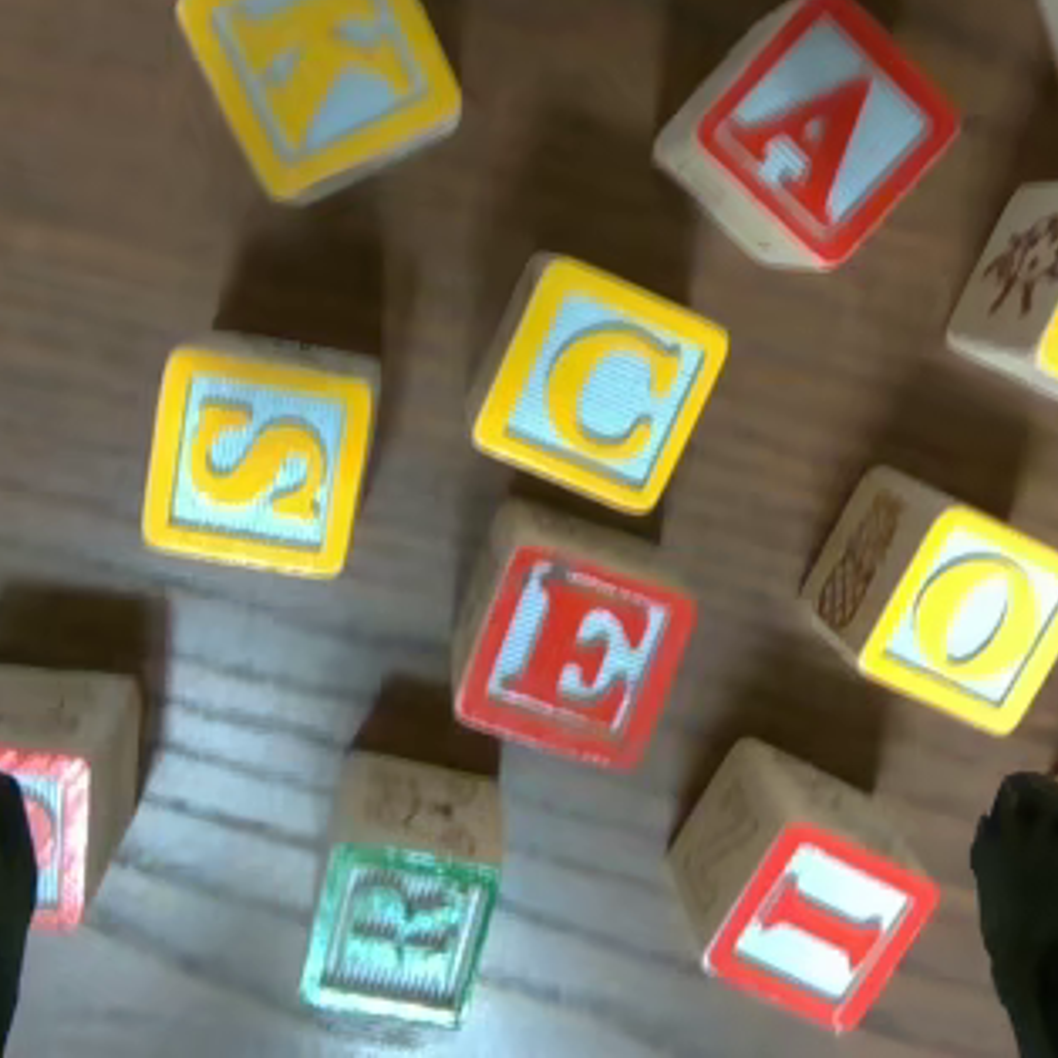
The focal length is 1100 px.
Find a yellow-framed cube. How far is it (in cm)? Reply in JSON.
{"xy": [267, 402], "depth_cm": 15.7}
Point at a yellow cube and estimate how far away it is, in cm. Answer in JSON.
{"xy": [304, 25], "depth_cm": 14.6}
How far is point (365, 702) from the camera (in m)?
0.20
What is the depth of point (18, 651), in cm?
19.2
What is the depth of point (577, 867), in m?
0.21
